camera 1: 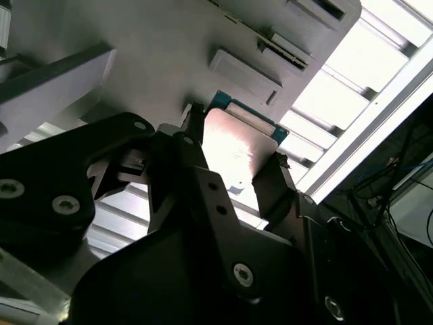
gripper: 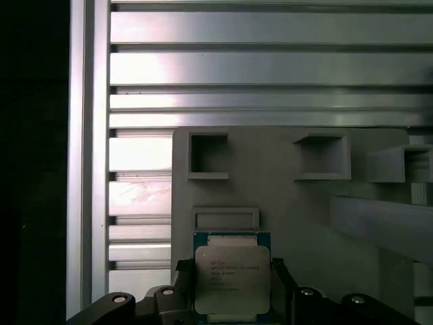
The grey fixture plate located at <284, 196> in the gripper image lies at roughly 0.24 metres from the camera.
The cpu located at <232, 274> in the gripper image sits 0.15 metres from the camera.
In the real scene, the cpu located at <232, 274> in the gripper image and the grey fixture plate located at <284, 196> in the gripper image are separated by 0.11 metres, point to point.
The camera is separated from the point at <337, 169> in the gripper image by 0.21 metres.
